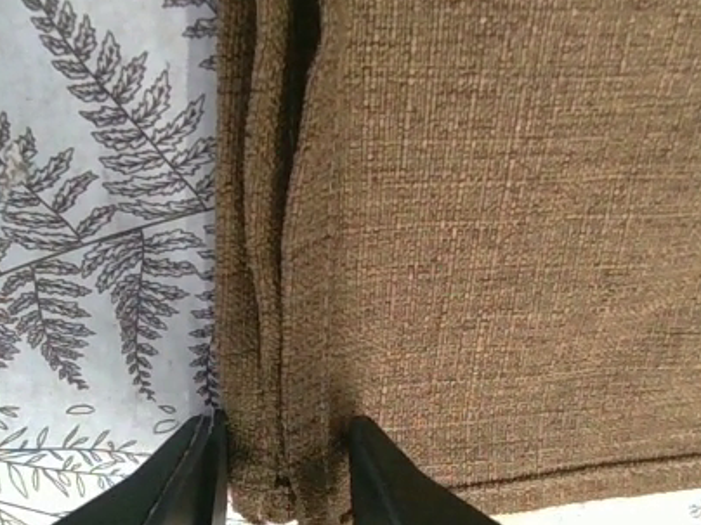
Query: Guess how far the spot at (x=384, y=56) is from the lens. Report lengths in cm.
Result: 11.8
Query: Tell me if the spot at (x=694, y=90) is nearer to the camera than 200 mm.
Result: Yes.
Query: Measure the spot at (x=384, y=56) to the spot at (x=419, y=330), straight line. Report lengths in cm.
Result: 5.2
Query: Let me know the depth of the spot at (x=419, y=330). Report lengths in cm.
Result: 14.3
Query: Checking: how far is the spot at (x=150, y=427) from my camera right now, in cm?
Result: 14.3
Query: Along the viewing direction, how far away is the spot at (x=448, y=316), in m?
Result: 0.143
